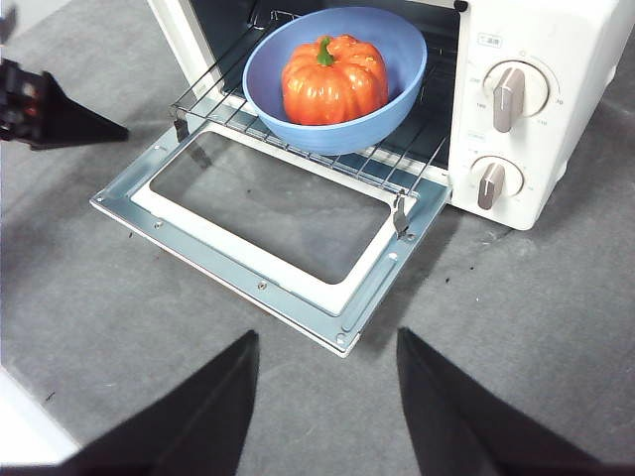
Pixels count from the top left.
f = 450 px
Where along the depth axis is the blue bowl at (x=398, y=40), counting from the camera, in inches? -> Around 13.1 inches.
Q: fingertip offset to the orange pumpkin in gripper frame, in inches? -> Right: 0.2 inches, up: 2.5 inches, forward: 9.0 inches.
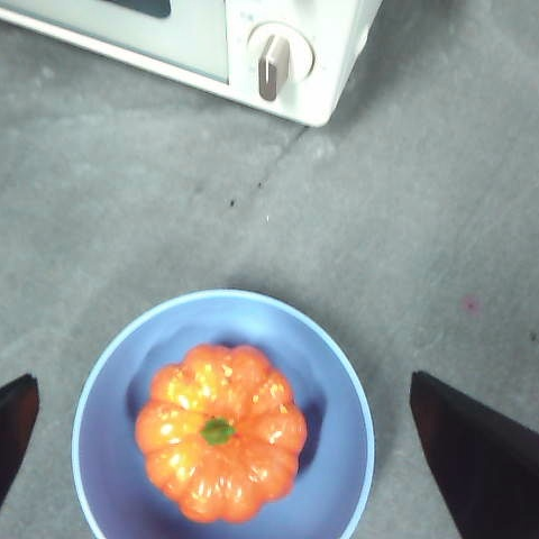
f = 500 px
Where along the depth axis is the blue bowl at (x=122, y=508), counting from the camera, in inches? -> Around 9.4 inches.
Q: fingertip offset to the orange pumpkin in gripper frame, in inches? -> Left: 0.1 inches, down: 3.0 inches, forward: 3.1 inches.
